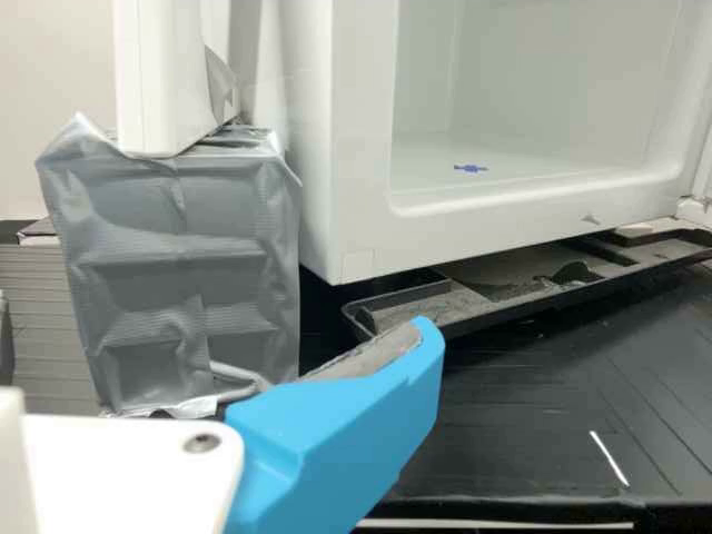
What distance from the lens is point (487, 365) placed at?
0.252 m

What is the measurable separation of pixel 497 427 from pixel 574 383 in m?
0.055

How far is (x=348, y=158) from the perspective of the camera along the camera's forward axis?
22.3cm

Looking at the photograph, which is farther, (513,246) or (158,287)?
(513,246)

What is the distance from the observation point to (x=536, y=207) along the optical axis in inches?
12.03

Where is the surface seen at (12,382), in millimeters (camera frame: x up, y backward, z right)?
(-56, -237, -168)

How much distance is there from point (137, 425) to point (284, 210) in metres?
0.138

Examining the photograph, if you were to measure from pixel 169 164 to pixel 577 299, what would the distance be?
234 mm

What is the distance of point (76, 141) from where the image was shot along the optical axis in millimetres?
173

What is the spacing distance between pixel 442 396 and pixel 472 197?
0.392 ft

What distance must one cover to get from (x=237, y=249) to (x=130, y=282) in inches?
1.72

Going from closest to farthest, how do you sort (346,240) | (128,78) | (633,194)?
(128,78), (346,240), (633,194)

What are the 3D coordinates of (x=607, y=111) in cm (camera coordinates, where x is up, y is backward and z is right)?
(12.7, -40.2, 20.3)

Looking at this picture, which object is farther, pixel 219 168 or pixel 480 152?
pixel 480 152

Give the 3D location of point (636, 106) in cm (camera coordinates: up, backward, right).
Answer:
(12.5, -38.2, 21.5)

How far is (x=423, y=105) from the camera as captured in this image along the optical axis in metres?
0.581

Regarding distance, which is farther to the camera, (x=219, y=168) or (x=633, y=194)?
(x=633, y=194)

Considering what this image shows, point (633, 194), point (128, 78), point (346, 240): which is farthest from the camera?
point (633, 194)

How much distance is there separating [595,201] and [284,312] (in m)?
0.240

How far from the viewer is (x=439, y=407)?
0.221 metres

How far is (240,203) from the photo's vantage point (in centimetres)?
19.2

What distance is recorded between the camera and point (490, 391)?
233 mm

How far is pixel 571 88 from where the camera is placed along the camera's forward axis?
430 millimetres
